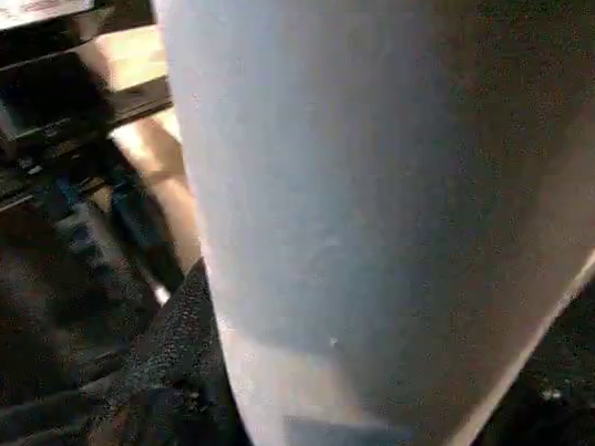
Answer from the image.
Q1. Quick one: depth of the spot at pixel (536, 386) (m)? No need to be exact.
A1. approximately 0.07 metres

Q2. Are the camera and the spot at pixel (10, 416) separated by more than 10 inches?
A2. no

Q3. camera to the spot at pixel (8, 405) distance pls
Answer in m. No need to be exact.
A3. approximately 0.14 metres

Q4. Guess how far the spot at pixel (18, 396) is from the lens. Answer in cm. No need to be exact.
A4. approximately 15 centimetres

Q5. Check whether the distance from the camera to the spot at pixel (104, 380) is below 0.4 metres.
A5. yes

